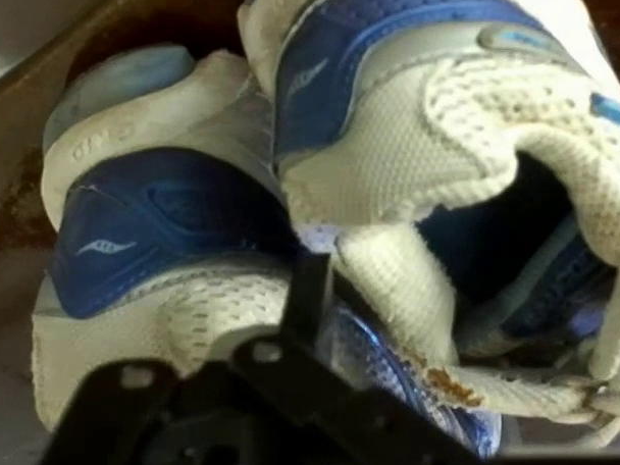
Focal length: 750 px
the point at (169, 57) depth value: 23.0 cm.
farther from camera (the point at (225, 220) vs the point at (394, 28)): The point at (225, 220).
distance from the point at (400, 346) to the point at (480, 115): 5.8 cm.
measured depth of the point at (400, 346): 17.0 cm.
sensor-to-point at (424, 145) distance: 14.1 cm.
